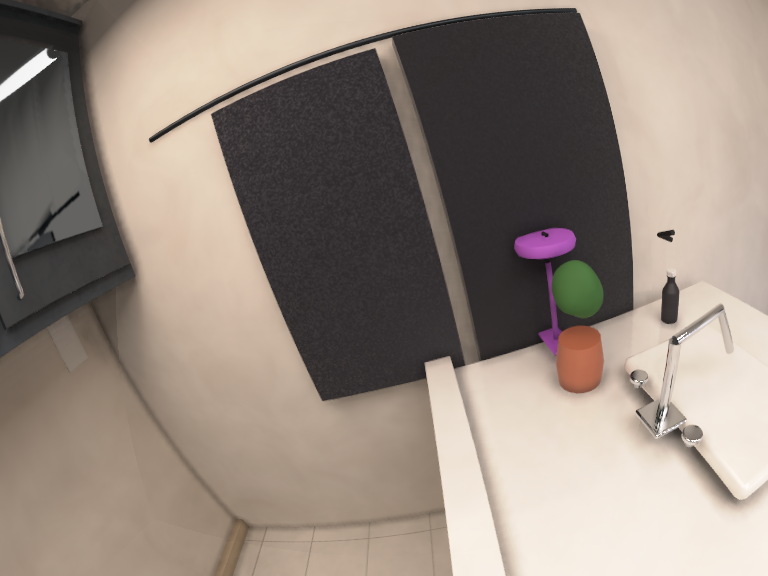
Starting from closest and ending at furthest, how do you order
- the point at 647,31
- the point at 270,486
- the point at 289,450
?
1. the point at 647,31
2. the point at 289,450
3. the point at 270,486

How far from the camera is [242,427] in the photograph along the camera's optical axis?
1213 mm

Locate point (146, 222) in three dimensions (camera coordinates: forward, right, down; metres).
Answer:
(0.941, -0.799, -0.220)

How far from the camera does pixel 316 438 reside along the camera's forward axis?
1212 millimetres

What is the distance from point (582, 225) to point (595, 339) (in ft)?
1.140

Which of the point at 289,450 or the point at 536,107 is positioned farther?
the point at 289,450

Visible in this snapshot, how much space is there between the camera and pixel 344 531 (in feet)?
4.545

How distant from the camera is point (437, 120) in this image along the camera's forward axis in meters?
0.783

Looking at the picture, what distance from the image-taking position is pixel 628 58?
718 millimetres

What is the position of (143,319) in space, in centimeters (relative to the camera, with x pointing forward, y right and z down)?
(106.5, -90.8, 11.9)

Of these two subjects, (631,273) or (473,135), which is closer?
(473,135)

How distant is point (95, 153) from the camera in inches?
32.03

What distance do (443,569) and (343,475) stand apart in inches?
23.88

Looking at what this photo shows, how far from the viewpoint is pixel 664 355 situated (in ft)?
2.042

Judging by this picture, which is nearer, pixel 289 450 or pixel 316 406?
pixel 316 406

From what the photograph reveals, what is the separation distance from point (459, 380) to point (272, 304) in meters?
0.613

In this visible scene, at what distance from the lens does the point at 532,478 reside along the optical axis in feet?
1.851

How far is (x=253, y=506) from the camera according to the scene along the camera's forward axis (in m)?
1.414

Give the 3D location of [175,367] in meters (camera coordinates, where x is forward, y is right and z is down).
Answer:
(1.129, -0.808, 0.308)

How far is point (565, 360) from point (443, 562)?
3.514ft

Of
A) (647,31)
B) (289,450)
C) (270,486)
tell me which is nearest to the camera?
(647,31)

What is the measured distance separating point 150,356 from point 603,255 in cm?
165.3

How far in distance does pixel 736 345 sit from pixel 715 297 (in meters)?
0.399
